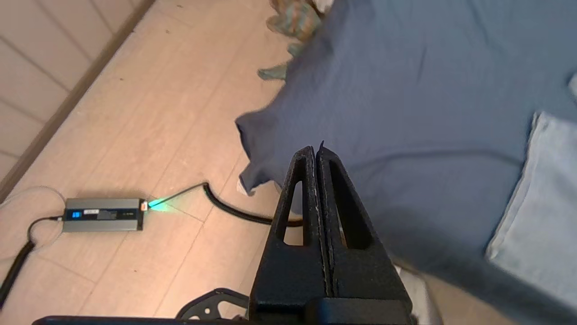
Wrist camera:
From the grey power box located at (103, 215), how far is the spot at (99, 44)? 69.2 cm
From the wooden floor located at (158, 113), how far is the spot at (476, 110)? 112.6 cm
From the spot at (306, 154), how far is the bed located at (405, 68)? 48.3 cm
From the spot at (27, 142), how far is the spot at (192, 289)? 83.8 cm
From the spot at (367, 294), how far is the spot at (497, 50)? 68.2 cm
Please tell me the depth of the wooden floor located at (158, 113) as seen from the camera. 121.7 cm
